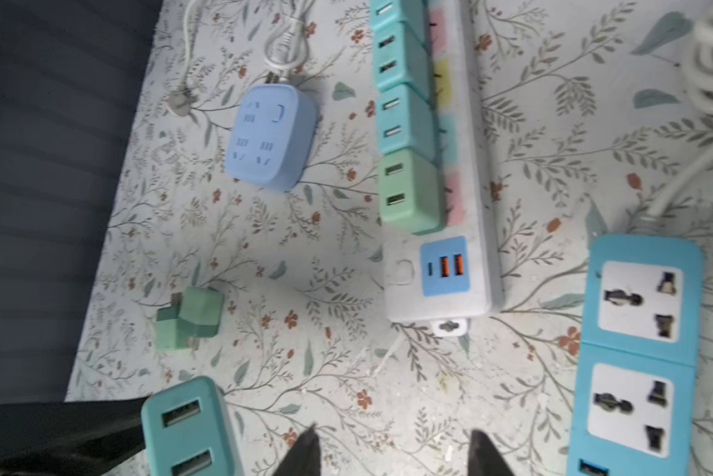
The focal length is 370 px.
- Would you mind estimating how wide the light-blue cube socket at <403, 114> is? A rough figure will do. Reply in plain English.
- roughly 4 centimetres
- Can you measure the light-blue cube socket at <403, 114> to the white power strip at <447, 309>? A rough figure will do. Reply in plain English.
- It comes to 12 centimetres.
